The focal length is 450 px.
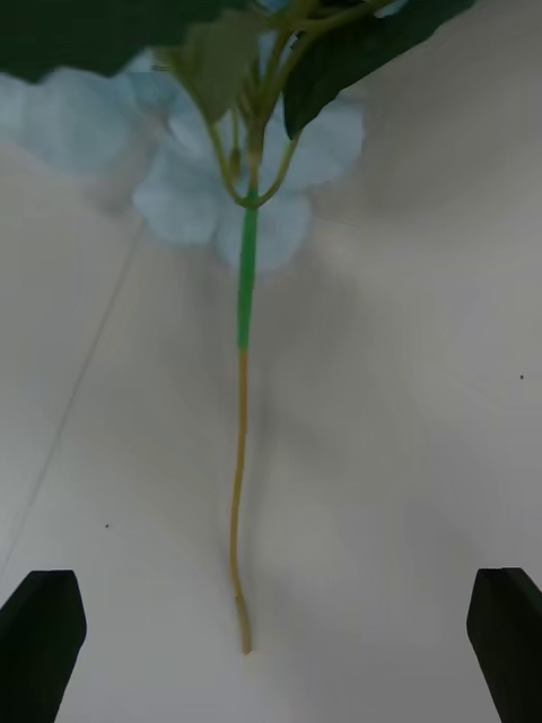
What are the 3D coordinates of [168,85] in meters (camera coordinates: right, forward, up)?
(-0.030, 0.137, 0.086)

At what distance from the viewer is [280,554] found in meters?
0.19

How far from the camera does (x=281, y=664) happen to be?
205 millimetres

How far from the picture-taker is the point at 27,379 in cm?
20.6

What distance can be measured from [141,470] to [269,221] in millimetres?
123

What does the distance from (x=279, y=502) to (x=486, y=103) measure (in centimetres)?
15.3

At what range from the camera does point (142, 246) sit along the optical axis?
17.0 centimetres

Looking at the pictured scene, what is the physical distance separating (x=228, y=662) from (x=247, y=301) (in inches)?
7.00

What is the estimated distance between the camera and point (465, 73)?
0.12 metres

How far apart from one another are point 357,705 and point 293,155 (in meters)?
0.23

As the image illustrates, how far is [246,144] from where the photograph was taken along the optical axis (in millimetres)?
139

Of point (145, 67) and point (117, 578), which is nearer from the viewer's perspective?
point (145, 67)

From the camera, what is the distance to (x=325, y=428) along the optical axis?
0.17 m

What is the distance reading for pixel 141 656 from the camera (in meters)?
0.23

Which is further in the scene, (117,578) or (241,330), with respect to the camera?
(117,578)

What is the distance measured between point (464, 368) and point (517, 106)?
77 mm

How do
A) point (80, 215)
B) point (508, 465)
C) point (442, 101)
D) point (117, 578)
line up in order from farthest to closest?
point (117, 578) > point (80, 215) > point (508, 465) > point (442, 101)

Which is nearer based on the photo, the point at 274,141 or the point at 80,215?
the point at 274,141

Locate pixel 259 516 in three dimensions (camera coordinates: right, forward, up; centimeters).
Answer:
(-0.3, 18.6, -6.5)

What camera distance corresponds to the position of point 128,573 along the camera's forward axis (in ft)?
0.72

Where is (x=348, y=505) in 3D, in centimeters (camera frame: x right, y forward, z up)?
(3.2, 17.2, -5.5)

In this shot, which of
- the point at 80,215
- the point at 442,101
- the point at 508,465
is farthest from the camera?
the point at 80,215

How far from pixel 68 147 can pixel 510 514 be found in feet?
0.65
